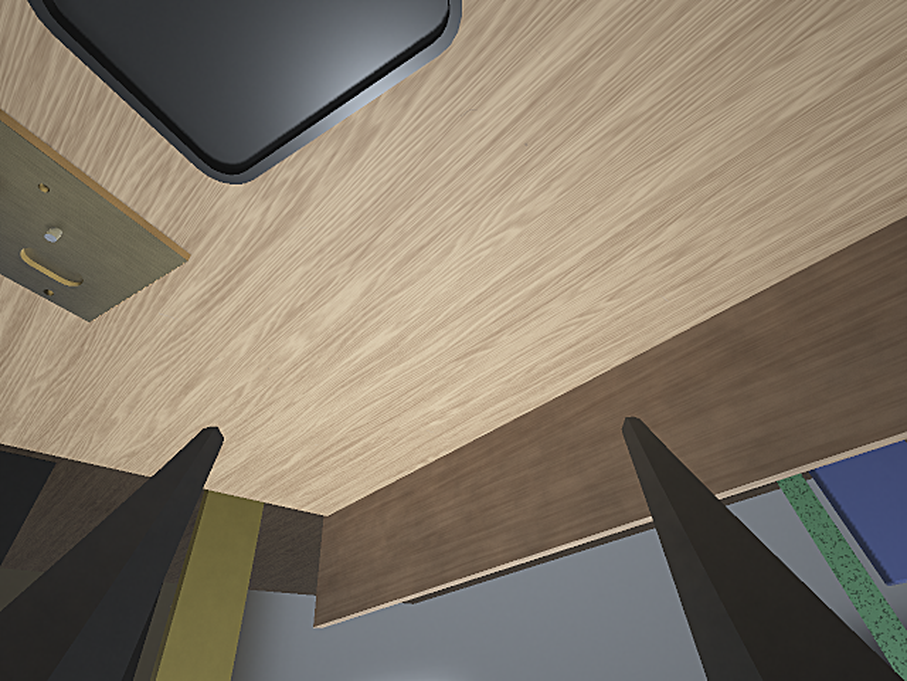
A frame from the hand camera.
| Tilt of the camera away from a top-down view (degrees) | 49° |
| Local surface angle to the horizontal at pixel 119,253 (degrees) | 0° |
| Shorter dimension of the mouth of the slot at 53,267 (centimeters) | 2.4 cm |
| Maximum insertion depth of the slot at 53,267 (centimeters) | 0.5 cm |
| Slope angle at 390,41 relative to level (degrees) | 0° |
